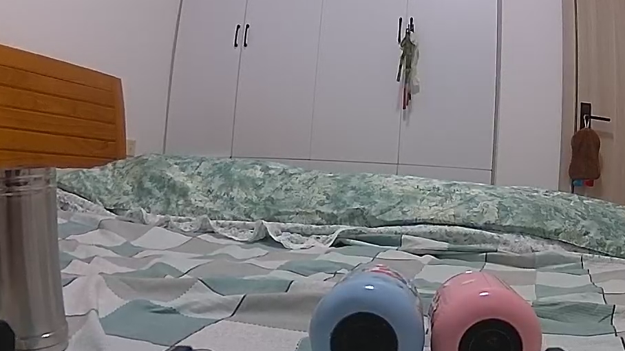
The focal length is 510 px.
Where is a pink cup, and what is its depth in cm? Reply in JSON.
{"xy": [483, 331], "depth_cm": 34.1}
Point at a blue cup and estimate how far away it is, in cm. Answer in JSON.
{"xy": [366, 329], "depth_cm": 33.9}
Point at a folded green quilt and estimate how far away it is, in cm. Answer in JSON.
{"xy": [369, 199], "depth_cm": 118.2}
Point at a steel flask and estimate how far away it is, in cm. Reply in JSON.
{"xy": [24, 260], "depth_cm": 32.3}
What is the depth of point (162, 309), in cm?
50.4
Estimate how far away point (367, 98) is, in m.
2.33
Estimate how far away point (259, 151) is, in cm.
247.3
